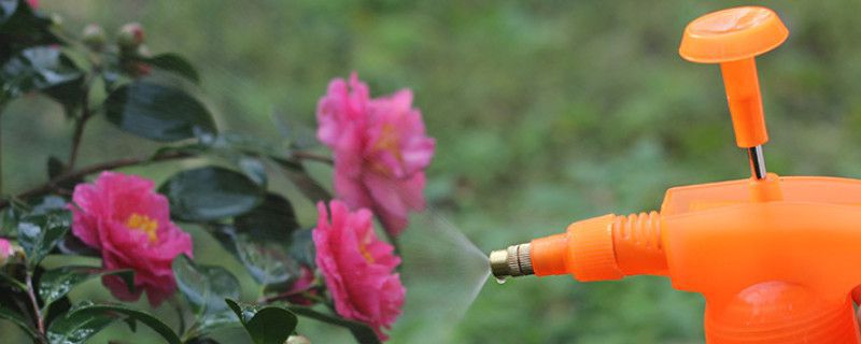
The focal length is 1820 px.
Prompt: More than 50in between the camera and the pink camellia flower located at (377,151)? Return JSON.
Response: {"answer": false}

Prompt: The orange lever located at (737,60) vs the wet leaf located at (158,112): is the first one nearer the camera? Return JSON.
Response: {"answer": true}

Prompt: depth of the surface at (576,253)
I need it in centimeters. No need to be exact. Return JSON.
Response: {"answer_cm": 74}

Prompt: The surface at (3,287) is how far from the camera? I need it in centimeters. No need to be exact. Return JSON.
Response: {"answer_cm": 78}

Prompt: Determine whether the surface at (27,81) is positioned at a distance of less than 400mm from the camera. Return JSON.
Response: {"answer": false}

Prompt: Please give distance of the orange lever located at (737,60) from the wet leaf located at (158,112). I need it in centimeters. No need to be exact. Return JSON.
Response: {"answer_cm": 32}

